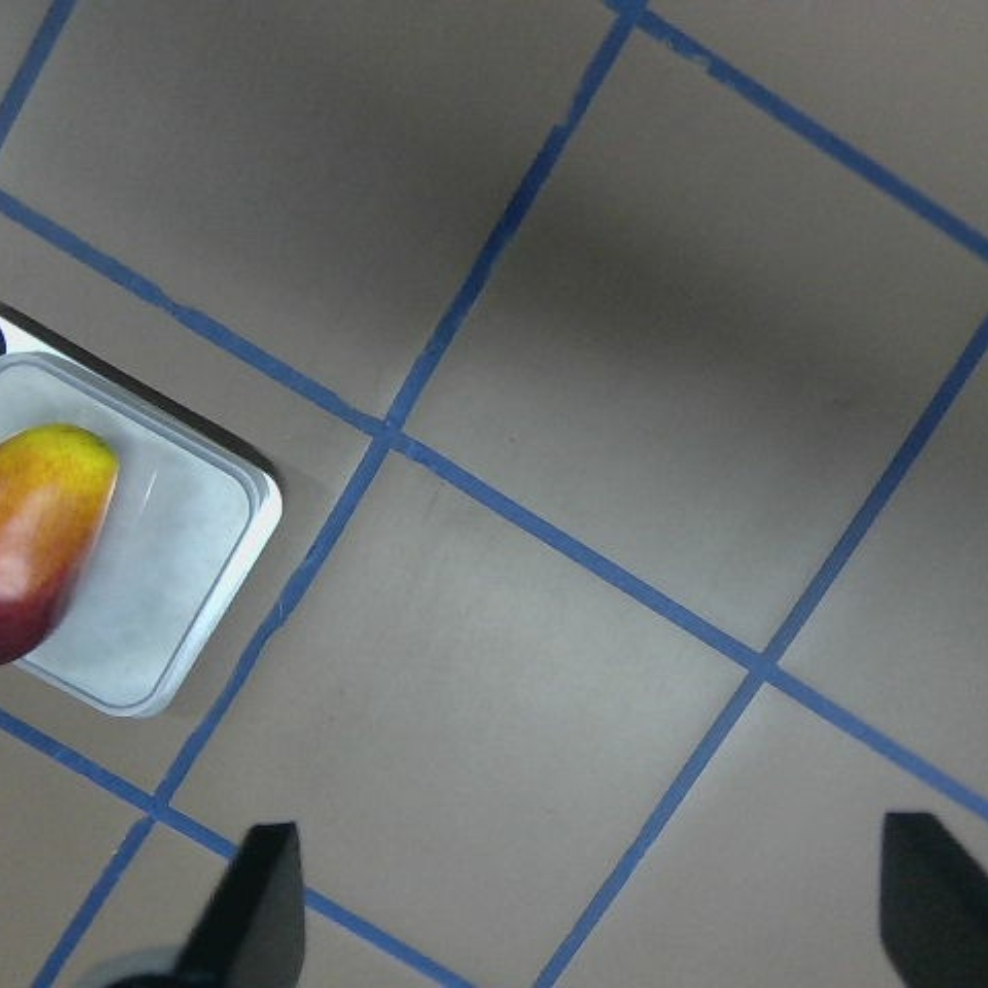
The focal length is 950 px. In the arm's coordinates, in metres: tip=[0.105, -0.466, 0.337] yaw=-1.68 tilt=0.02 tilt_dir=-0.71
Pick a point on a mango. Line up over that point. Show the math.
Mango: pixel (21, 519)
Where the gripper would land: (531, 544)
Offset right in the image ≈ -0.217 m
Offset up in the image ≈ 0.032 m
Image right, in the arm's axes = (cos(yaw), sin(yaw)) = (cos(-1.68), sin(-1.68)) = (-0.109, -0.994)
Image up, in the arm's axes = (-sin(yaw), cos(yaw)) = (0.994, -0.109)
Move = offset right * image right + offset up * image up = -0.217 * (-0.109, -0.994) + 0.032 * (0.994, -0.109) = (0.055, 0.212) m
New position = tip + move = (0.105, -0.466) + (0.055, 0.212) = (0.160, -0.254) m
Distance to move = sqrt(0.055^2 + 0.212^2) = 0.219 m
Lined up to begin with (within 0.02 m)? 0.219 >= 0.02, so no
